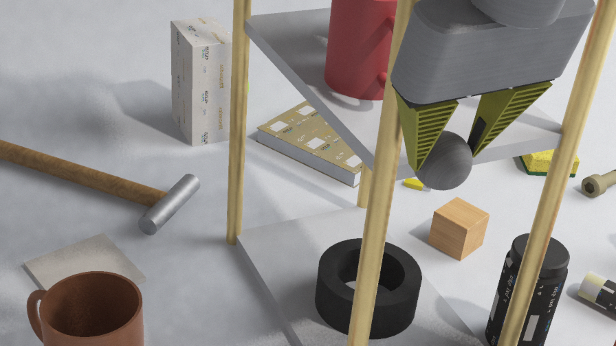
depth check: the cube @ (458, 228) vs the book @ (311, 143), which is farther
Tell me briefly. -> Looks like the book.
Figure out whether the hammer @ (109, 184) or the jar @ (540, 296) is nearer the camera. Tell me briefly. -> The jar is nearer.
What's the depth of pixel (202, 74) in this frame? Tell me briefly. -> It's 111.5 cm away.
Camera distance of pixel (45, 169)? Tell me briefly. -> Close to 107.1 cm.
Which is further into the scene, pixel (192, 65) or pixel (544, 262)? Tell me briefly. -> pixel (192, 65)
